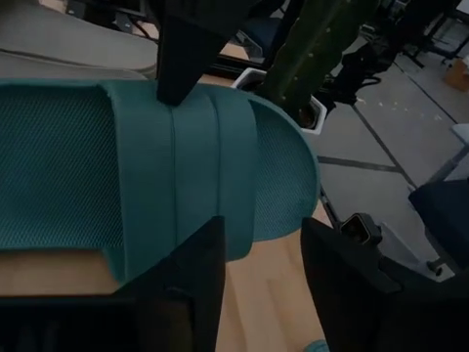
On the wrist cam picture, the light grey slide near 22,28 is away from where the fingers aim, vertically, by 3.3 inches up.
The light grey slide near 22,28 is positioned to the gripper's left.
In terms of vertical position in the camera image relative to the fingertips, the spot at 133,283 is further down.
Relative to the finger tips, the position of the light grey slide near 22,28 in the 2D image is higher.
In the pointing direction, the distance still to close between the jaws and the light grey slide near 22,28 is 8.0 inches.
